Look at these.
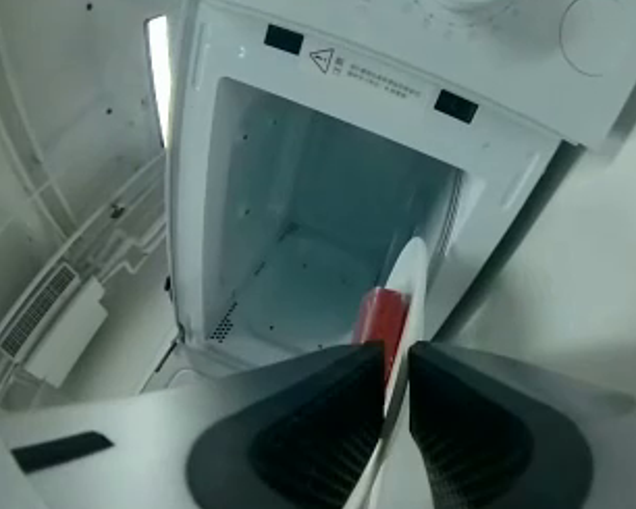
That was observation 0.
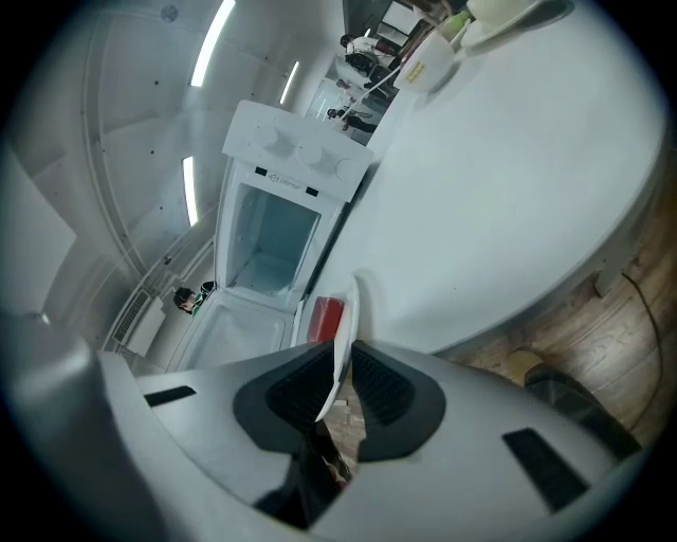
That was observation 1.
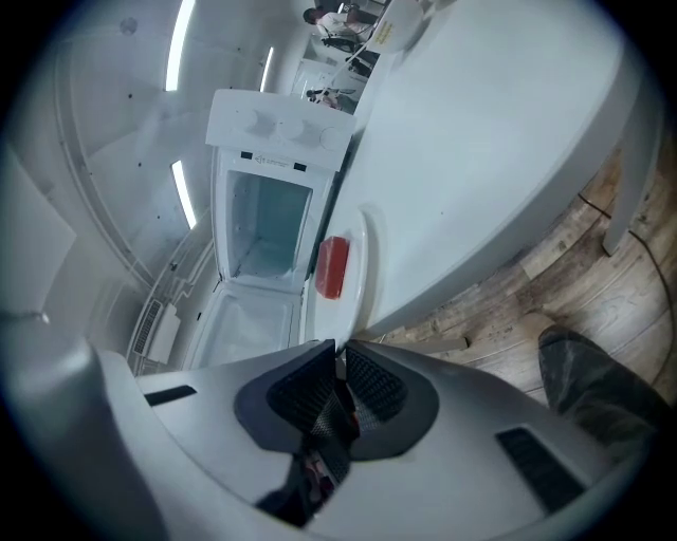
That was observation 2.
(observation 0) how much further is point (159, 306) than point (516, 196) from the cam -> 316.0 cm
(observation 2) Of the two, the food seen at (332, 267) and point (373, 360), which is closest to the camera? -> Point (373, 360)
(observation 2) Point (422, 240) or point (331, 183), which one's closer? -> Point (422, 240)
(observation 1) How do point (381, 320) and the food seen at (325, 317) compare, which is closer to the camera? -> Point (381, 320)
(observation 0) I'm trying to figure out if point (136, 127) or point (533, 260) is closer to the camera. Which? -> Point (533, 260)
